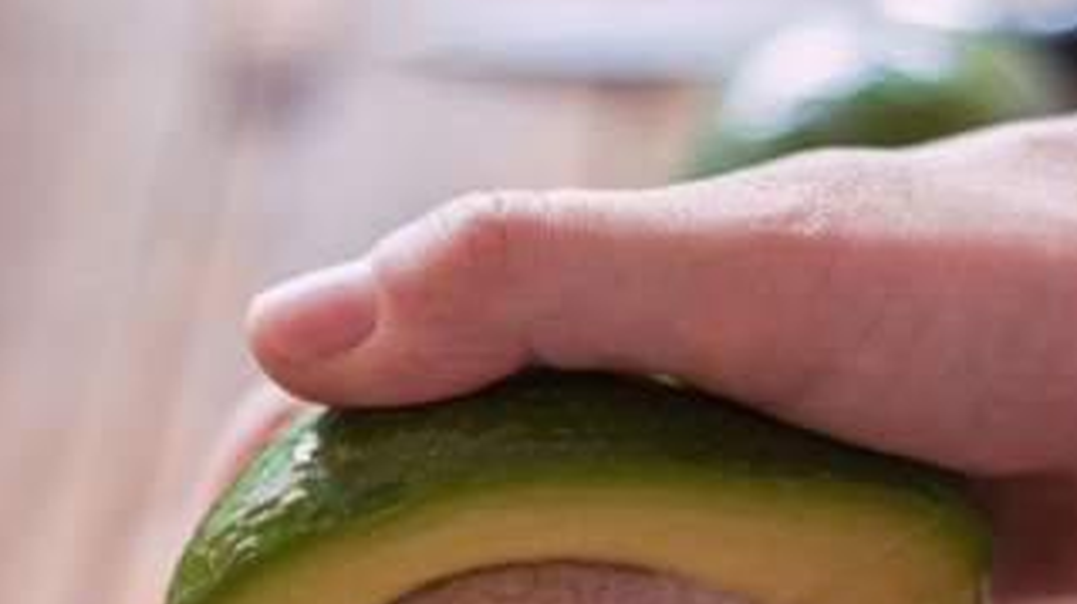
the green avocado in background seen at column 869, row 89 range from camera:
68 cm
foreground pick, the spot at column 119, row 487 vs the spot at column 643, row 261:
the spot at column 643, row 261
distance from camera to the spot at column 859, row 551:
52 cm
